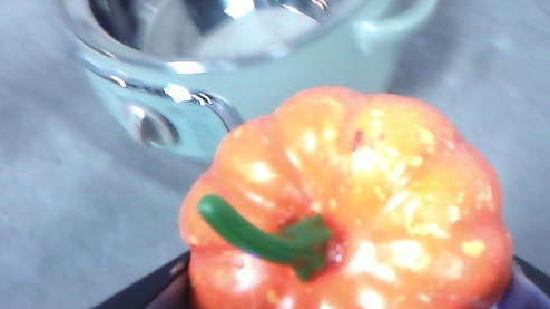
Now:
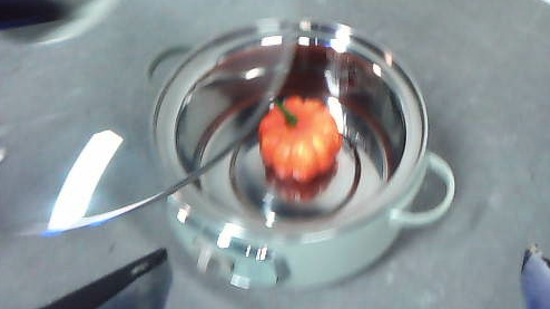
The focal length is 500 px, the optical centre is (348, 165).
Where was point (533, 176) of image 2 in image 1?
[548, 10]
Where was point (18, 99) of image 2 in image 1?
out of view
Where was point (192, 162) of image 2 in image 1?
[118, 25]
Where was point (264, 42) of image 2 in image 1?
out of view
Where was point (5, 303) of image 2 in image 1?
out of view
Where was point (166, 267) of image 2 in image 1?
on the gripper
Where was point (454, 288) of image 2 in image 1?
hidden
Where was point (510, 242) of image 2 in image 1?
[528, 84]
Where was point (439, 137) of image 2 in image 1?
out of view
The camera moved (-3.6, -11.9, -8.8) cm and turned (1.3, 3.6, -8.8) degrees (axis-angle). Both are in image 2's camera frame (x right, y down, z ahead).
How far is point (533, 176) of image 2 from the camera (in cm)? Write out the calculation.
Same point in image 1: (548, 10)
Lens distortion: small
Without the rotation = (548, 10) rotated by (-1.3, -3.6, 8.8) degrees = (531, 55)
Parallax in y = 55 - 176 = -121 px
Pixels from centre = 55 - 165 = -110 px
Depth = (focal length · move down - pixels from centre · move ahead) / parallax = (500 · (-11.9) - (-110) · (-8.8)) / (-121) = (-5950 - 968) / (-121) = -6918 / (-121) = 57.2 cm
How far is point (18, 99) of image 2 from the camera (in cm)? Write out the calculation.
Same point in image 1: out of view, so can't triangulate
Depth ≈ 58.8 cm
